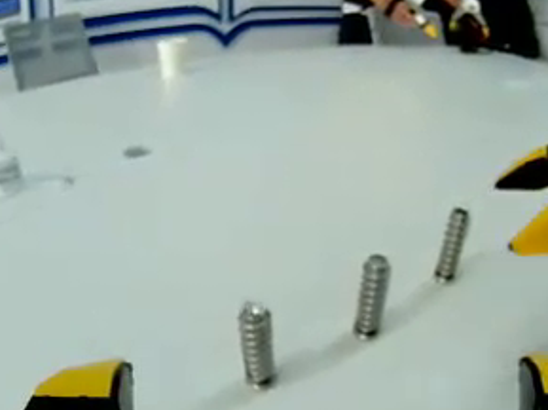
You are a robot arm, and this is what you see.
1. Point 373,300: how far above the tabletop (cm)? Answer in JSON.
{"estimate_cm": 3.2}
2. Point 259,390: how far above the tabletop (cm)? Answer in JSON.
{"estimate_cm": 0.0}
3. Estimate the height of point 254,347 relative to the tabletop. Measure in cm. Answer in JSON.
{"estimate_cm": 3.7}
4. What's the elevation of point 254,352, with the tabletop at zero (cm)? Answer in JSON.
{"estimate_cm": 3.3}
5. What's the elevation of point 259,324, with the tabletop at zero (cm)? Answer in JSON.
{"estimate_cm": 5.3}
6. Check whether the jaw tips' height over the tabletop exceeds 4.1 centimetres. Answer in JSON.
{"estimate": true}
